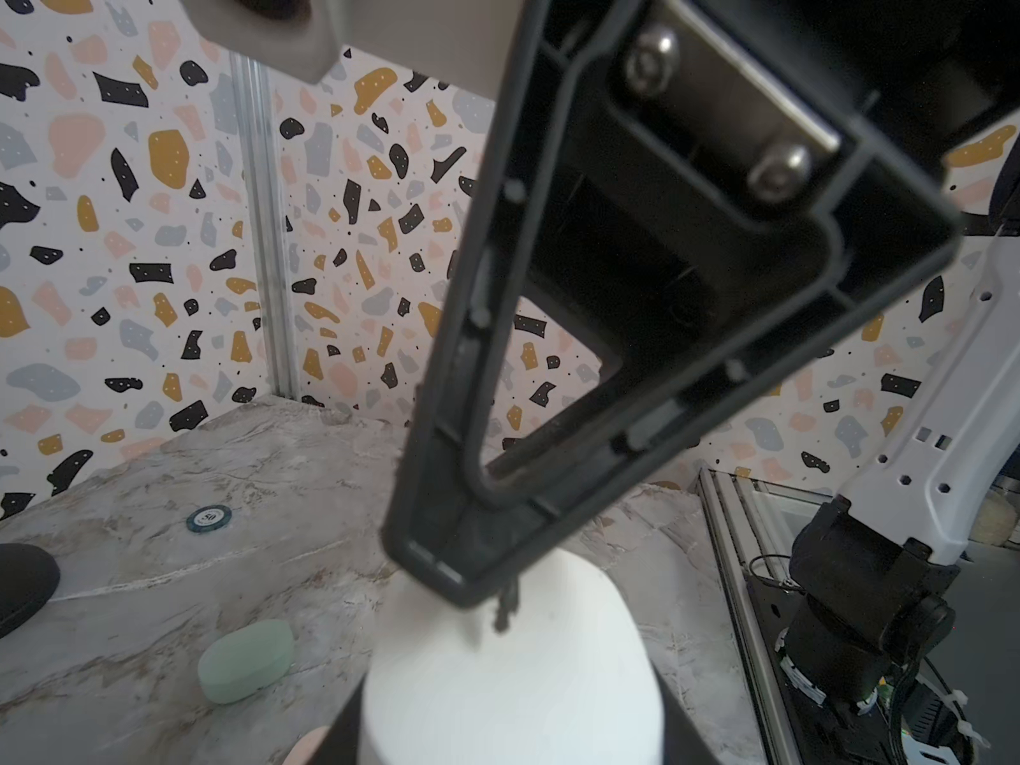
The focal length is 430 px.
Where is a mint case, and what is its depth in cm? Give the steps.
Position in the image: (245, 660)
Opposite edges: (232, 631), (261, 688)
Size in pixels = √((261 − 232)² + (688 − 631)²) = 64 px
Real size ≈ 4.5 cm
Distance from the camera = focal length × real size ÷ size in pixels = 430 × 4.5 ÷ 64 = 30.2 cm
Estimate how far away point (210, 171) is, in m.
0.590
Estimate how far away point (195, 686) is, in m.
0.306
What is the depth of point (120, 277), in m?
0.511
